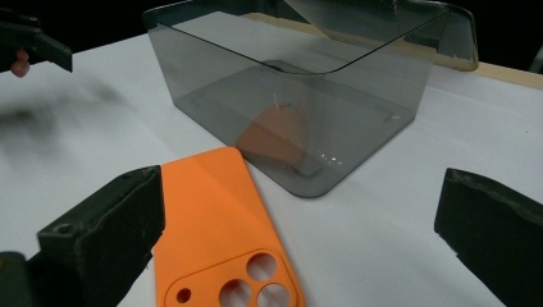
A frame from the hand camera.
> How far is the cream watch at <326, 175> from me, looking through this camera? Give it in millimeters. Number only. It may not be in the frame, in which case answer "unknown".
unknown
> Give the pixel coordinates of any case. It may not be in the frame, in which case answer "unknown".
<220, 236>
